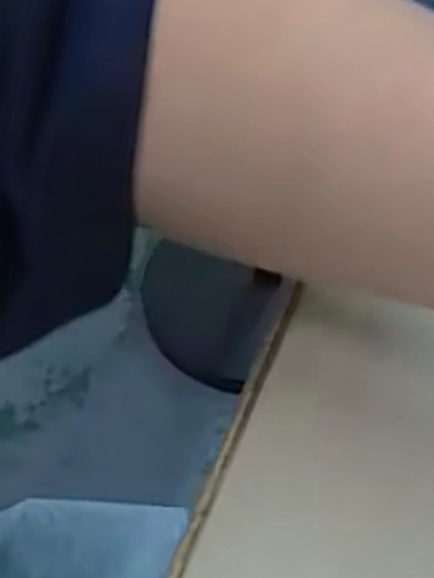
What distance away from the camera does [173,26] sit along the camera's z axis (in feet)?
0.786

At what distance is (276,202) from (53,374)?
1.001m

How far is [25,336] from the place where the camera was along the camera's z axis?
0.957 ft

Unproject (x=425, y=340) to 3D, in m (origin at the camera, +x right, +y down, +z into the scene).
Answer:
(0.063, 0.016, 0.286)

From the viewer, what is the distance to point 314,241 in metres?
0.243

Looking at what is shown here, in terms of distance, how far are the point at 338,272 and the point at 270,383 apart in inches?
2.12

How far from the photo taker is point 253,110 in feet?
0.772

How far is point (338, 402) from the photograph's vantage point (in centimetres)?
28.3

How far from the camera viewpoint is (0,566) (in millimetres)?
429

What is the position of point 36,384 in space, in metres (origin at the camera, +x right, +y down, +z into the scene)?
(-0.222, 0.119, 1.206)

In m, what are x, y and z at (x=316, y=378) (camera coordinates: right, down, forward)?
(0.030, 0.027, 0.287)

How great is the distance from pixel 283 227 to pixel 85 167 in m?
0.054

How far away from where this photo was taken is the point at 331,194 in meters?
0.235

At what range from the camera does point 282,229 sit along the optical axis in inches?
9.64

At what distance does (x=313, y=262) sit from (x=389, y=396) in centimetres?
5.7

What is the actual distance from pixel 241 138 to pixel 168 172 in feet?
0.073

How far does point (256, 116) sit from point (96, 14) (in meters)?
0.047

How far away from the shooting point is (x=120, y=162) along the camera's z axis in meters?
0.253
